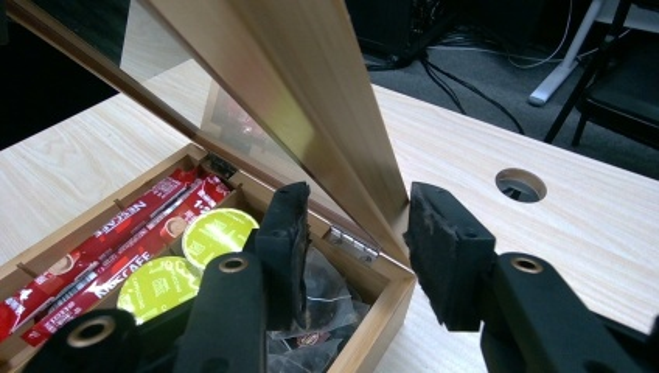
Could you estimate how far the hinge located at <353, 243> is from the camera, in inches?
Around 8.8 in.
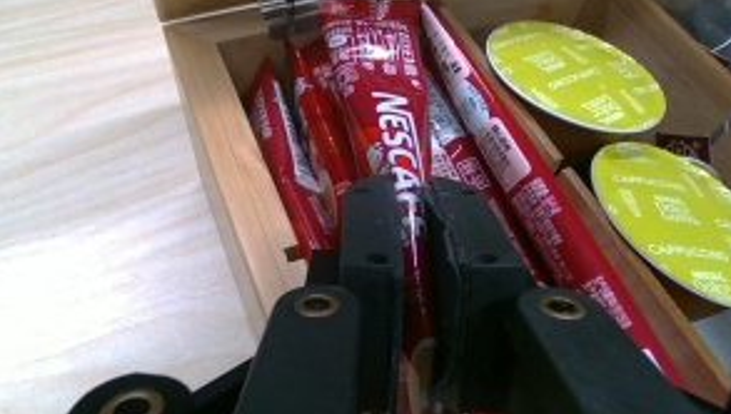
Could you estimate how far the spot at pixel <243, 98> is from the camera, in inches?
Around 6.1 in.
